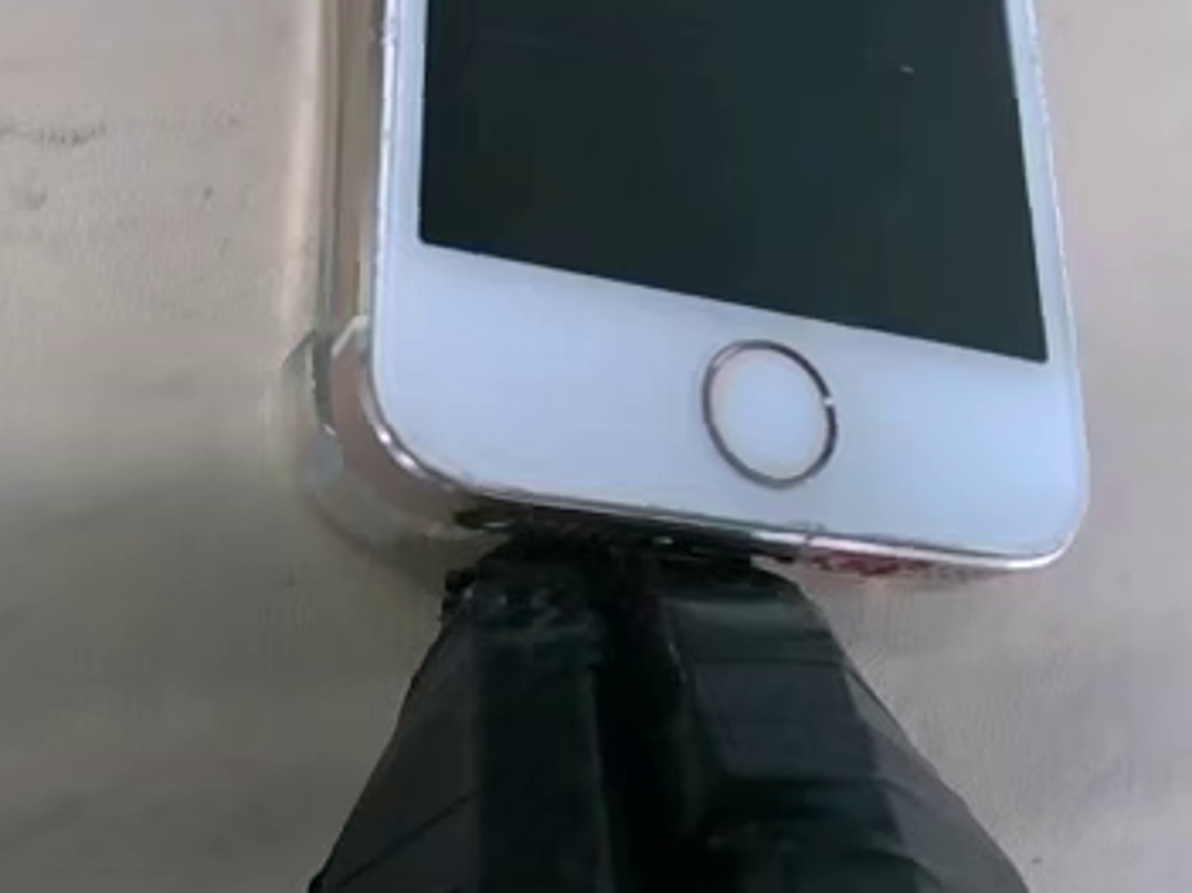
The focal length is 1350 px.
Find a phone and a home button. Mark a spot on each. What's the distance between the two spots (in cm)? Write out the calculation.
Phone: at (694, 239), depth ≈ 9.3 cm
Home button: at (769, 409), depth ≈ 9.2 cm
Gap in the image plane ≈ 1.3 cm
Depth gap = 9.3 − 9.2 = 0.1 cm
Total distance = √(gap in the image plane² + depth gap²) = √(1.3² + 0.1²) = 1.3 cm
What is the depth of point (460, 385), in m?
0.084
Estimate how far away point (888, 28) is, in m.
0.104
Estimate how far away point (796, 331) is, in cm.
9.4
